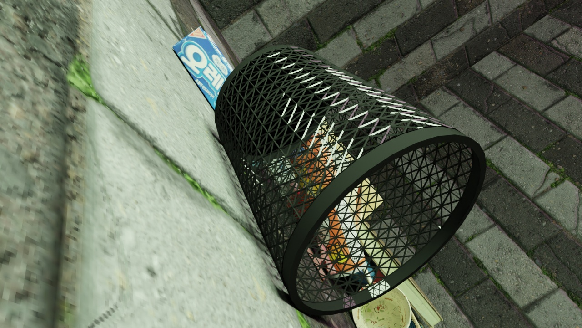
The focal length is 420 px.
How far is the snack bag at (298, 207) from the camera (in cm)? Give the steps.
Edges: (319, 183), (288, 229)
Real size ≈ 9.2 cm
Apparent size = √((319 − 288)² + (229 − 183)²) = 55 px
Depth = focal length × real size ÷ apparent size = 420 × 9.2 ÷ 55 = 70.3 cm
